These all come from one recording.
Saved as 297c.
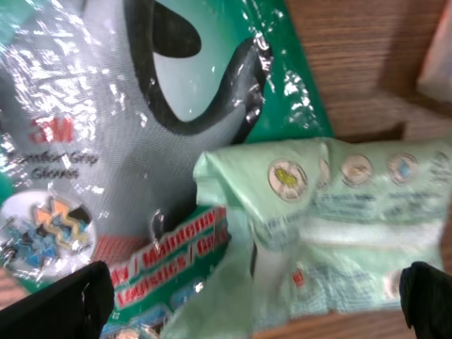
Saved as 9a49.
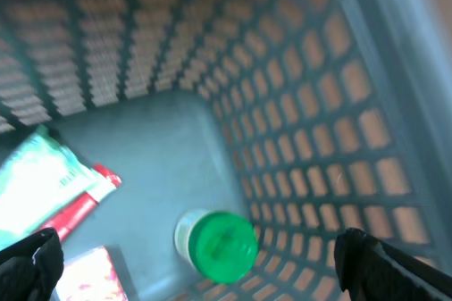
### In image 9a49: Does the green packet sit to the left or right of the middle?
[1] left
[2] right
1

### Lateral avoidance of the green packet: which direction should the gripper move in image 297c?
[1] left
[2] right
1

